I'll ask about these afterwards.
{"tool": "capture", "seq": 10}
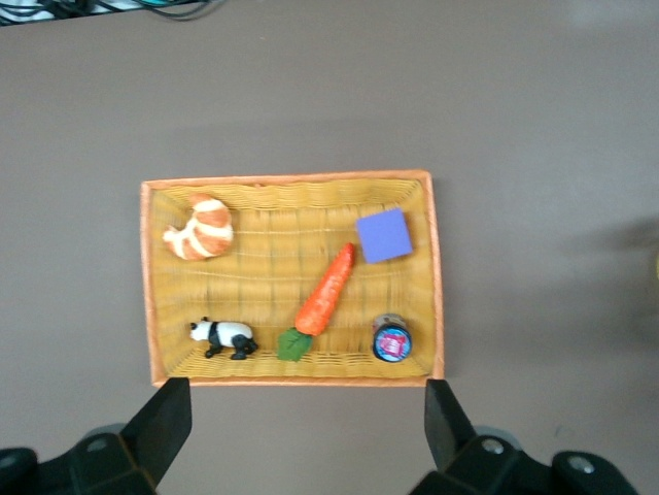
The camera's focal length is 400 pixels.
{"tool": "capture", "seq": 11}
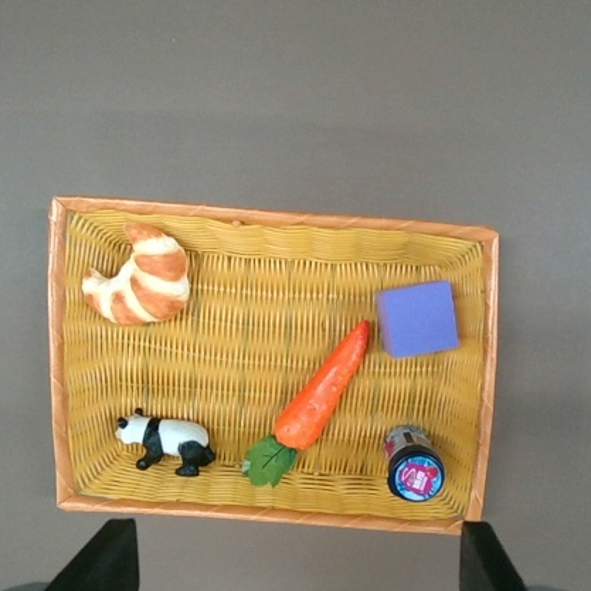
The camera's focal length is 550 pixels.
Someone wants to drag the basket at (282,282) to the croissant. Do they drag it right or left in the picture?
left
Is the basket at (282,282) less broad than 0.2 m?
no
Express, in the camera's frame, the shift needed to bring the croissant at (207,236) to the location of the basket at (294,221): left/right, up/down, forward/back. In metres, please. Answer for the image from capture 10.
right: 0.116 m / up: 0.024 m / forward: 0.041 m
